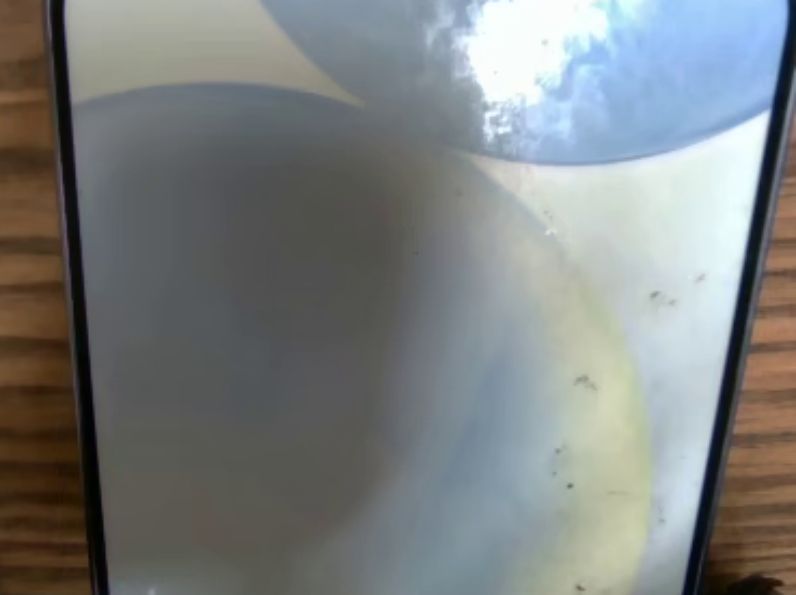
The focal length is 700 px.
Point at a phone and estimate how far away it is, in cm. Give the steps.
Pixel: (419, 190)
Opposite edges: (76, 377), (738, 377)
Span in pixels = 738 - 76 = 662 px
True span ≈ 7.7 cm
Depth = focal length · true span / span in pixels = 700 · 7.7 / 662 = 8.1 cm
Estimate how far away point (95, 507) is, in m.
0.086
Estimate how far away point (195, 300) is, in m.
0.079
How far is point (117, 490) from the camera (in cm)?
8.5
